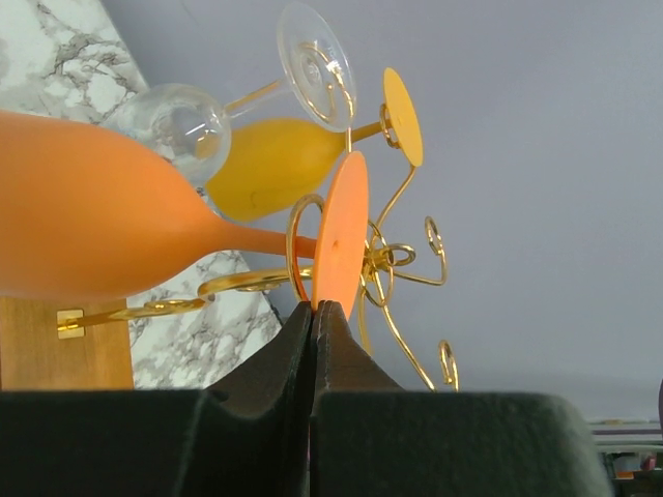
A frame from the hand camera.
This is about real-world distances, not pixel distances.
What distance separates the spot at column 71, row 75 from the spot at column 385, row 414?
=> 57.1 centimetres
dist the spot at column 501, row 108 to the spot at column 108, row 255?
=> 48.3 centimetres
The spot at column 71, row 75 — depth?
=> 48.6 centimetres
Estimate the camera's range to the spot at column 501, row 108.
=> 51.4 centimetres
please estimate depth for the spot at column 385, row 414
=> 3.3 centimetres
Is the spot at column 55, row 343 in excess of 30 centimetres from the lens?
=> Yes
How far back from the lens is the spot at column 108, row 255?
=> 15.2 centimetres
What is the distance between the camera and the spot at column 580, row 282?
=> 59.4 centimetres
